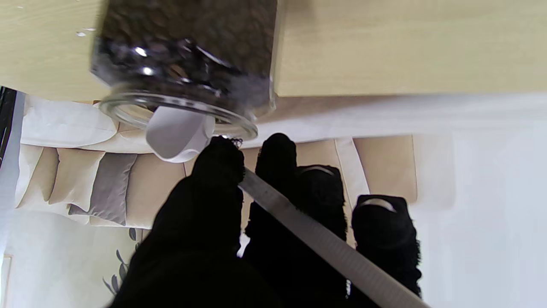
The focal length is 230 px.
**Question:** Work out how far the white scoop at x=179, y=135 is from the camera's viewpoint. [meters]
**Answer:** Approximately 0.127 meters.

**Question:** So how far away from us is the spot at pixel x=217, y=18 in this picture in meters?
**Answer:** Approximately 0.108 meters.

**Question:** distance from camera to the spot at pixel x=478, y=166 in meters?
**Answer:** Approximately 0.330 meters.

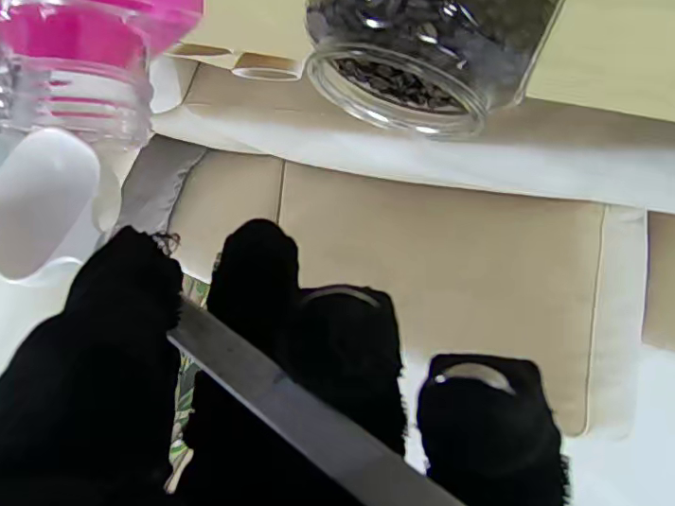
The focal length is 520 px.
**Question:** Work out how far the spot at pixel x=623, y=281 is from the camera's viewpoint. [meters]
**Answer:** Approximately 0.521 meters.

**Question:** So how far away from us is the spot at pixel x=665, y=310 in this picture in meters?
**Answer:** Approximately 0.503 meters.

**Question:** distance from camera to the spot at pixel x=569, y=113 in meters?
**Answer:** Approximately 0.584 meters.

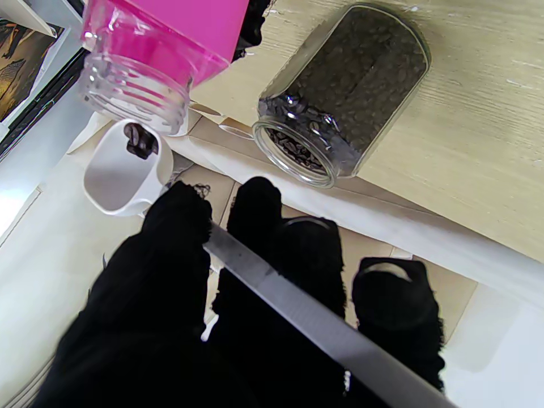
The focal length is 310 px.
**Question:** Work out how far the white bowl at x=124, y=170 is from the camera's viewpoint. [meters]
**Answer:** Approximately 0.134 meters.

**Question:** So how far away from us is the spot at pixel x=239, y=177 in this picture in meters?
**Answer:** Approximately 0.768 meters.

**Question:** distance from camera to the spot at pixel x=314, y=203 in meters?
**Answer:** Approximately 0.671 meters.

